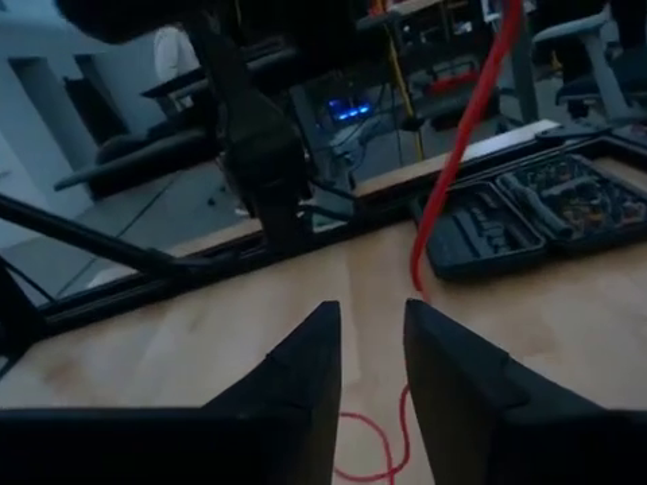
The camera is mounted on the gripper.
Along the viewing direction, how far away is the point at (570, 244)? ~0.329m
What distance is the point at (343, 132) from the camera at? ~2.825m
the depth at the point at (307, 298)? ~0.422m
What's the range from the camera to the point at (609, 20)? ~1.476m
Distance of the point at (347, 349) from the lens? ~0.335m
What's the distance to the point at (483, 318) from the camera position? ~0.313m
Report the point-to-point distance between the point at (347, 349) and the point at (343, 132). ~2.615m
